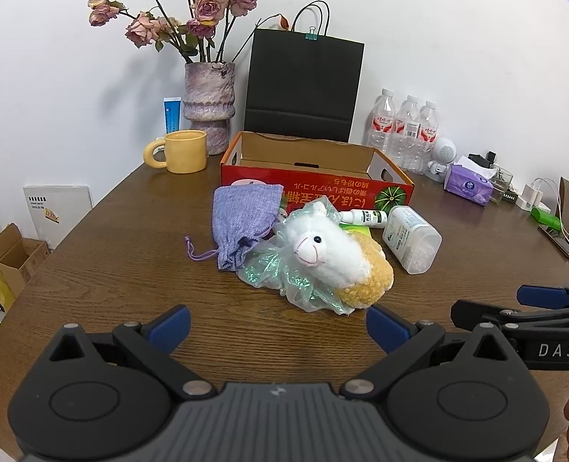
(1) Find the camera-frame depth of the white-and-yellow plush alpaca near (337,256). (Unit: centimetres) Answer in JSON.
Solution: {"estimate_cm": 24}
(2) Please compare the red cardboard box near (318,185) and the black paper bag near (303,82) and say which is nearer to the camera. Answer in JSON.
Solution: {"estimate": "red cardboard box"}
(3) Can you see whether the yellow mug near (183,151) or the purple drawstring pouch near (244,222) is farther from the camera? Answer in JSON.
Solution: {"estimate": "yellow mug"}
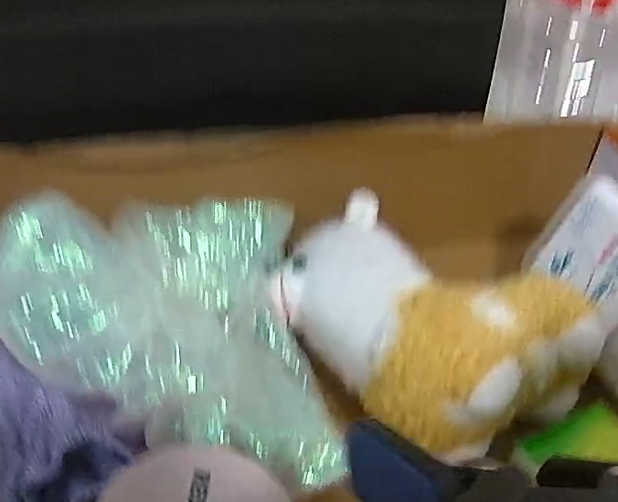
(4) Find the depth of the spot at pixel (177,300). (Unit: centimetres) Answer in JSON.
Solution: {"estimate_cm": 23}
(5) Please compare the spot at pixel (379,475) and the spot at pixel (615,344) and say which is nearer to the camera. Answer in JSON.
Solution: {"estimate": "spot at pixel (379,475)"}
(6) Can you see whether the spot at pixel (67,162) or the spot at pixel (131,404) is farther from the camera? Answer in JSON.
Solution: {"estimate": "spot at pixel (67,162)"}
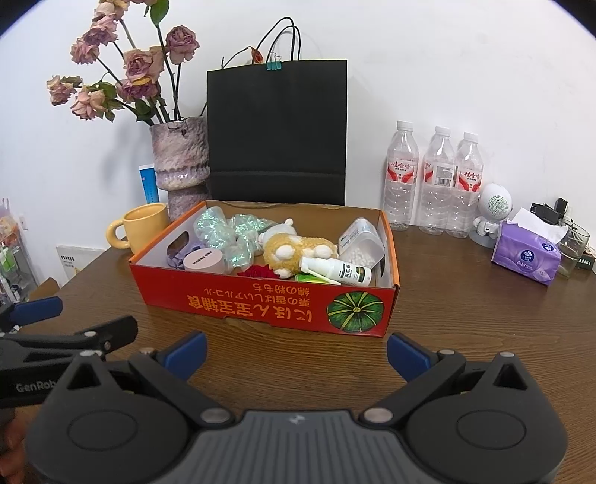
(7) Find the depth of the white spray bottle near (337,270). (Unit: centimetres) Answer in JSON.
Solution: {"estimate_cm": 35}
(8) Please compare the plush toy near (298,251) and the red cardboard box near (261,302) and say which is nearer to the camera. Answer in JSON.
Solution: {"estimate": "red cardboard box"}
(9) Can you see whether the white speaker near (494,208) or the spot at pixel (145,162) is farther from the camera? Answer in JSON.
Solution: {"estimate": "spot at pixel (145,162)"}
